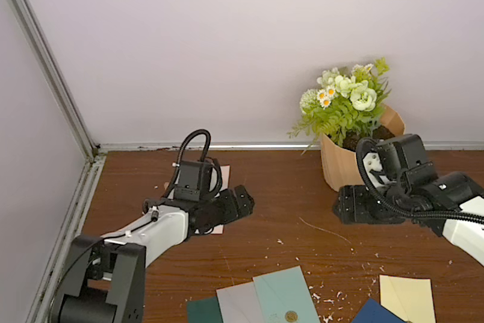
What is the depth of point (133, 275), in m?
0.527
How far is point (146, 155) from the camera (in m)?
1.260
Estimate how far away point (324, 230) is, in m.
1.061
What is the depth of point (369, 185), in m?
0.741
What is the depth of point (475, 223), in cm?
52.9
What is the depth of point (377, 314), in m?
0.922
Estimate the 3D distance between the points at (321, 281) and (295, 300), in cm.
7.4
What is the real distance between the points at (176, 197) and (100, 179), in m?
0.481
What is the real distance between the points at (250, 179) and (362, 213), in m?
0.484
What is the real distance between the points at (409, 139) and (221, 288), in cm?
53.7
